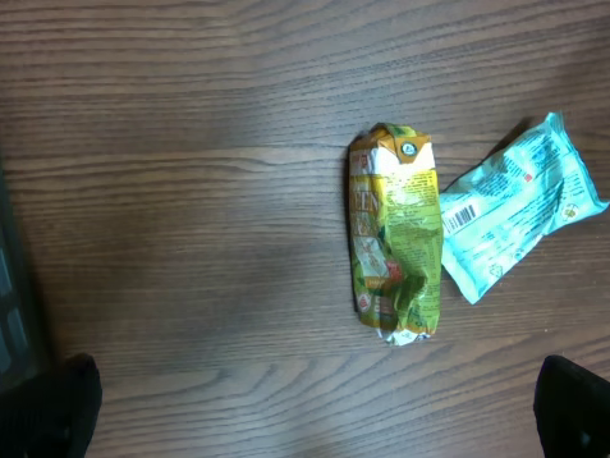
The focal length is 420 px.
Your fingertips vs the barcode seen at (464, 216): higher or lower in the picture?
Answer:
The fingertips are lower in the picture.
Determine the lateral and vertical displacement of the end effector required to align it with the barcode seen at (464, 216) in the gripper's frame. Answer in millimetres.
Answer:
Shift 109 mm right and 48 mm down.
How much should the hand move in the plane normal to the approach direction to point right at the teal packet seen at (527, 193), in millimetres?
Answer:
You'd move 154 mm right and 33 mm down.
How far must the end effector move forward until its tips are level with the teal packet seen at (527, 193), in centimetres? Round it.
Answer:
21 cm from the fingertips.
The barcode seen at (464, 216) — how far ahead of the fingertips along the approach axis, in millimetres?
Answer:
Around 198 mm to go.
